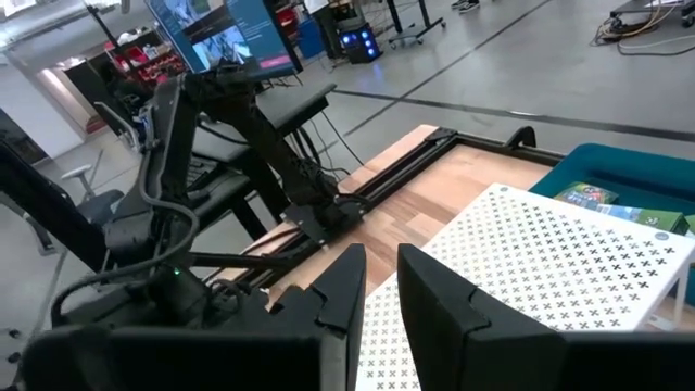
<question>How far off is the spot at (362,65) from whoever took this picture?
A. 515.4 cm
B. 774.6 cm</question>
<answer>A. 515.4 cm</answer>
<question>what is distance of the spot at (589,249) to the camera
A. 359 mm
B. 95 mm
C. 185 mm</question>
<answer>A. 359 mm</answer>
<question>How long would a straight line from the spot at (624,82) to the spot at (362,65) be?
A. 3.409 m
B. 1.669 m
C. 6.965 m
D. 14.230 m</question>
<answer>A. 3.409 m</answer>
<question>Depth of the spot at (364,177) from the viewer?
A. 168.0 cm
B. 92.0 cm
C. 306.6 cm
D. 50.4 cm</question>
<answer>B. 92.0 cm</answer>
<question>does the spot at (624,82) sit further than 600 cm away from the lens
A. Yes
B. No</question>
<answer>B. No</answer>
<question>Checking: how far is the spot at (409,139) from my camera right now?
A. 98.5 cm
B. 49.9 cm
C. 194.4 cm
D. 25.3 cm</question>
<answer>A. 98.5 cm</answer>
